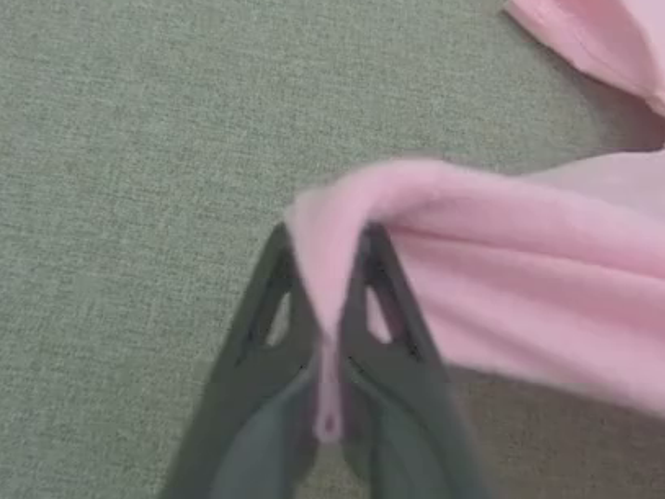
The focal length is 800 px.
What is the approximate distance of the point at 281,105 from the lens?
0.906 feet

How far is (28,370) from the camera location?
0.214 metres

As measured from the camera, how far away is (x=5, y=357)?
214 millimetres

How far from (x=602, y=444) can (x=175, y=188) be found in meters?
0.148

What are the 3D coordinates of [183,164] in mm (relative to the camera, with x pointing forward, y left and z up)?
(255, 48, 28)

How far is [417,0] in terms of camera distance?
322mm

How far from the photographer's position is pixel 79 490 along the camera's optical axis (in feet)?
0.668

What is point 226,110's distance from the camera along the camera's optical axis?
0.271 metres

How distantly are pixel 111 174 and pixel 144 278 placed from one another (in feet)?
0.125

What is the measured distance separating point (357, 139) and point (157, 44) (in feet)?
0.260

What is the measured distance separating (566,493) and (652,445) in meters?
0.033

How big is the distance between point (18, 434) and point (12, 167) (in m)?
0.083

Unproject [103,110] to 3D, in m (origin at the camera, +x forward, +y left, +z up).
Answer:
(0.261, 0.076, 0.046)

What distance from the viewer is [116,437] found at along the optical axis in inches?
8.30

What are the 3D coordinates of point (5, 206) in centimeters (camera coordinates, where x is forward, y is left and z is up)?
(23.5, 9.8, 1.3)

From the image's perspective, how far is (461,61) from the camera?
0.307 metres

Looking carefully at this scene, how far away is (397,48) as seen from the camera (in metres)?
0.304
